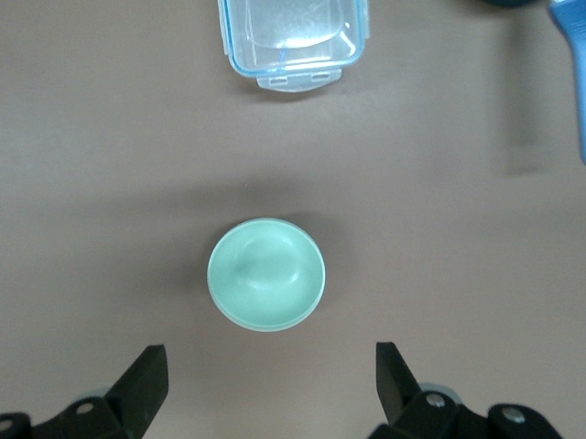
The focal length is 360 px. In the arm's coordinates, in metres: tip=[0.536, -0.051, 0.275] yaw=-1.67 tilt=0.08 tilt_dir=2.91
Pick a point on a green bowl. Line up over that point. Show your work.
Green bowl: pixel (267, 267)
Where the gripper would land: (286, 227)
Error right in the picture ~ -0.024 m
Error up in the picture ~ -0.054 m
Picture right, in the arm's axes = (cos(yaw), sin(yaw)) = (cos(-1.67), sin(-1.67)) = (-0.099, -0.995)
Picture up, in the arm's axes = (-sin(yaw), cos(yaw)) = (0.995, -0.099)
Move = error right * picture right + error up * picture up = -0.024 * (-0.099, -0.995) + (-0.054) * (0.995, -0.099) = (-0.051, 0.029) m
Target = tip + move = (0.536, -0.051) + (-0.051, 0.029) = (0.485, -0.022) m
Length of the move = sqrt((-0.051)**2 + 0.029**2) = 0.059 m
Lined up already (within 0.02 m)? 0.059 >= 0.02, so no
